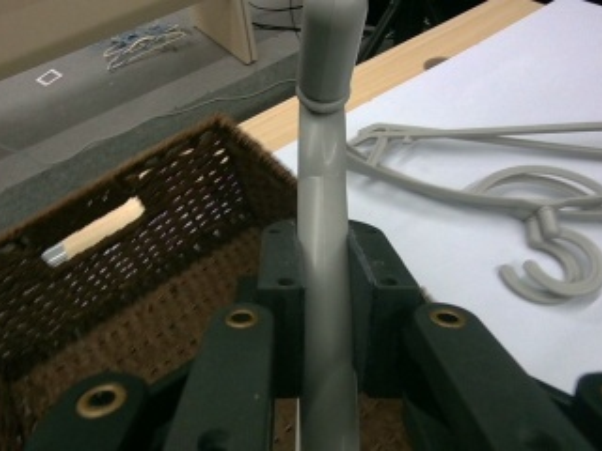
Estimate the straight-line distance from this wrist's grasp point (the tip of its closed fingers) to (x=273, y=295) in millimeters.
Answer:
37

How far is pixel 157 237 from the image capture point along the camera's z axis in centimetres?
34.9

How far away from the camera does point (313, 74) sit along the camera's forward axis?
10.5cm

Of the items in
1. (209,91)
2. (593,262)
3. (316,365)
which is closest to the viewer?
(316,365)

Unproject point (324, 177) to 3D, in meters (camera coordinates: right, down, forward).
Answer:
(0.006, -0.013, 0.115)

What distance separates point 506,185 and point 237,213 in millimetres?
267

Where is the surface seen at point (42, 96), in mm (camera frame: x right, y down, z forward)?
(-1154, -575, 1752)

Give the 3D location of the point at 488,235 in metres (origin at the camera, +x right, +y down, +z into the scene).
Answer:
(0.170, 0.009, 0.378)

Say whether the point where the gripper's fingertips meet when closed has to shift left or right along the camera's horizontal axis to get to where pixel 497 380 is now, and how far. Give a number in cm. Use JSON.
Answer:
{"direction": "right", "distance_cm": 2.1}

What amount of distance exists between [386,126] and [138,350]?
1.096 ft

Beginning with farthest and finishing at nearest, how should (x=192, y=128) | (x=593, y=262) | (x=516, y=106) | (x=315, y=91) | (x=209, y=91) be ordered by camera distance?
(x=209, y=91)
(x=516, y=106)
(x=593, y=262)
(x=192, y=128)
(x=315, y=91)

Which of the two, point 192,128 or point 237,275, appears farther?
point 237,275

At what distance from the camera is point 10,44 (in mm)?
1213

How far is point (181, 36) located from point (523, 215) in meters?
1.980

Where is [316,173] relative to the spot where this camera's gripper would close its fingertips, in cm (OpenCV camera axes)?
(-0.1, -2.1, 0.3)

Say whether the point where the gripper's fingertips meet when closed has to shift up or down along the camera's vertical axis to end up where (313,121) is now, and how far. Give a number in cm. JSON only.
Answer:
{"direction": "up", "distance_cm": 3.8}

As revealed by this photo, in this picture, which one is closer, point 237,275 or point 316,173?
point 316,173

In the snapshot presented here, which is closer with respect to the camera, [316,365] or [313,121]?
[316,365]

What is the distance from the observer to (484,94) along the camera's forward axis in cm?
50.2

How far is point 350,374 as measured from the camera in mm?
89

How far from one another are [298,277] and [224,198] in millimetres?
300

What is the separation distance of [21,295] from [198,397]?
31.4 centimetres

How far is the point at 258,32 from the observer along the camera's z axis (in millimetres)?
1944

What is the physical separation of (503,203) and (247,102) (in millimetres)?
1381

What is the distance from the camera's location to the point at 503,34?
58.1 centimetres

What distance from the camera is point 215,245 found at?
0.386 meters

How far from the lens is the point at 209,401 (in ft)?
0.173
